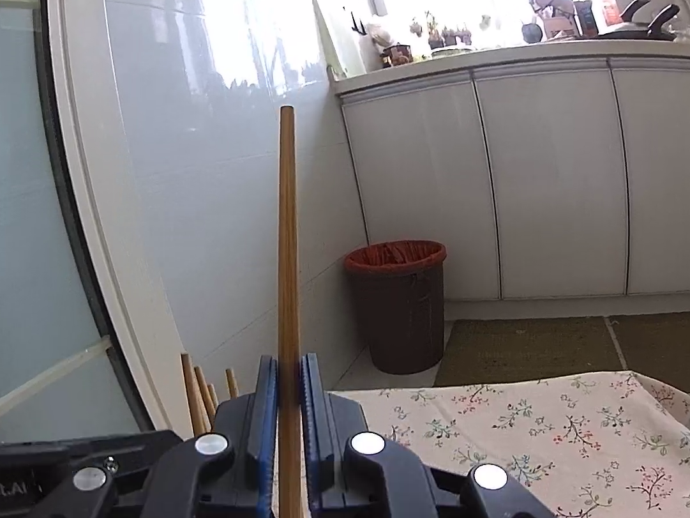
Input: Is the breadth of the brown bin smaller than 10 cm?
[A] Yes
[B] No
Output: B
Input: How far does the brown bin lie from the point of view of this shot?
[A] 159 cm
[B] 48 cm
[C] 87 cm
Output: C
